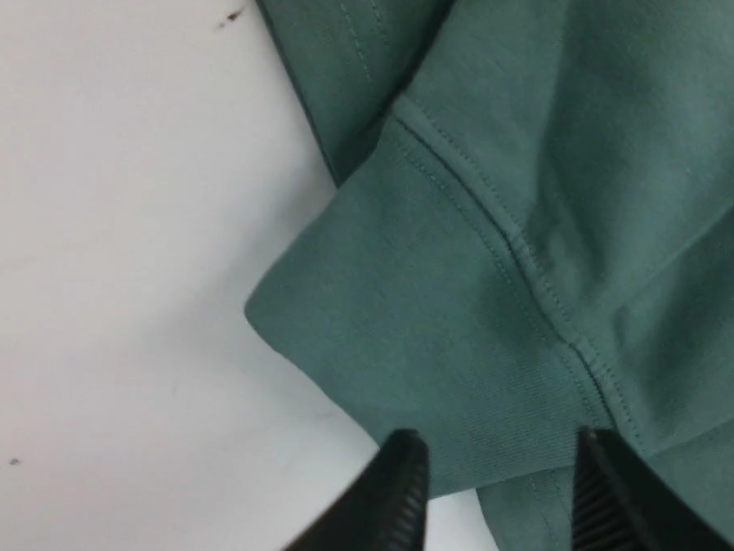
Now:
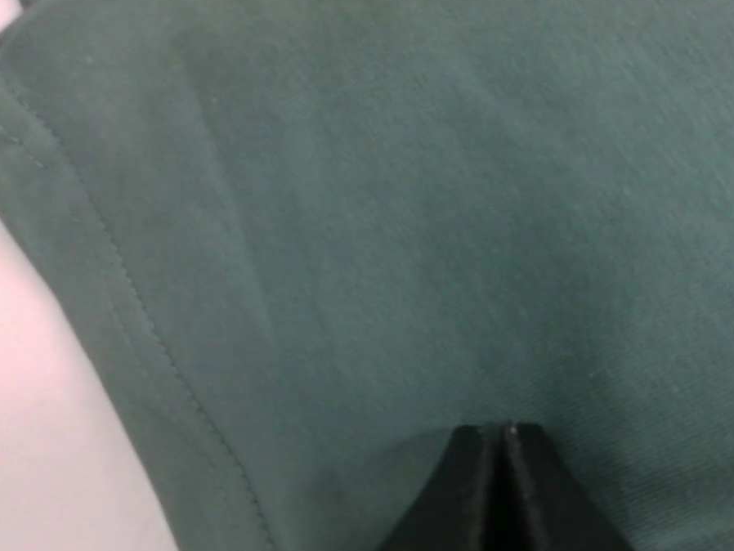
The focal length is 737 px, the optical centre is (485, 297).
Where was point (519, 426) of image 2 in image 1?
moved
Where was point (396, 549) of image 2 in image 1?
on the gripper
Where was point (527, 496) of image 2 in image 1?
on the gripper
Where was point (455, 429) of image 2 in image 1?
moved
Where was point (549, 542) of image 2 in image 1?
on the gripper
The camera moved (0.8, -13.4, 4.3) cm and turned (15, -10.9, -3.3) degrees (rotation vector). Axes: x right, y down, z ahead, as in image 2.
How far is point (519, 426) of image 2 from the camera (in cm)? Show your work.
Same point in image 1: it moved, so can't triangulate
Depth ~ 11.3 cm
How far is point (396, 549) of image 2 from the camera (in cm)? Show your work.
Same point in image 1: it moves with the camera, so can't triangulate
Depth ~ 8.0 cm
